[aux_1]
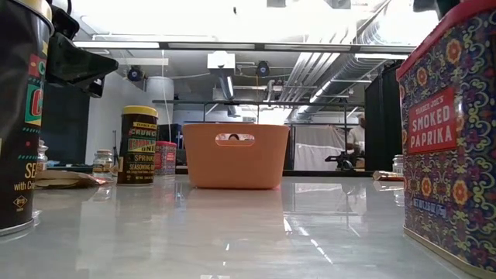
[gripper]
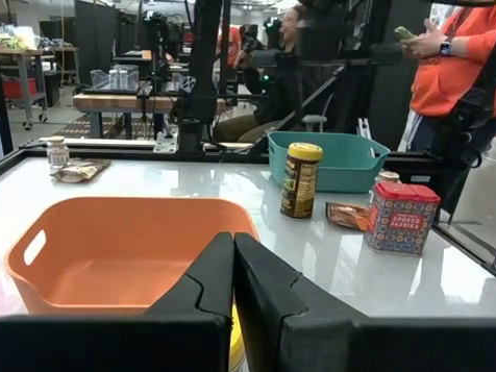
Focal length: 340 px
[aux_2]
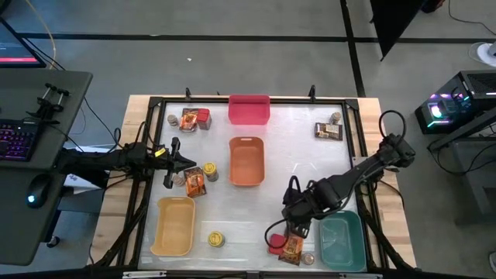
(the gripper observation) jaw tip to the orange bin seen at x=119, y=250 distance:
294 mm
